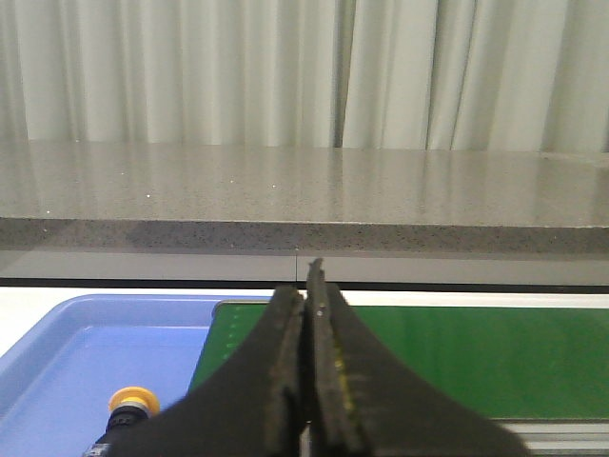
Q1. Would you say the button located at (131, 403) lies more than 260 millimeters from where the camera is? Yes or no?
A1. yes

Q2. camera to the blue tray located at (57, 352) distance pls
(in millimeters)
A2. approx. 474 millimeters

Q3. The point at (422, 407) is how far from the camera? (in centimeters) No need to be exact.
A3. approx. 7 centimeters

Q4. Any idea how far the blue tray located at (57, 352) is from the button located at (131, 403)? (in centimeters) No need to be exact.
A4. approx. 16 centimeters

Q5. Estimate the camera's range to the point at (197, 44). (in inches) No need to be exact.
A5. approx. 43 inches

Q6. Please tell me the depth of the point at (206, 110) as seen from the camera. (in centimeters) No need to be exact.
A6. approx. 113 centimeters

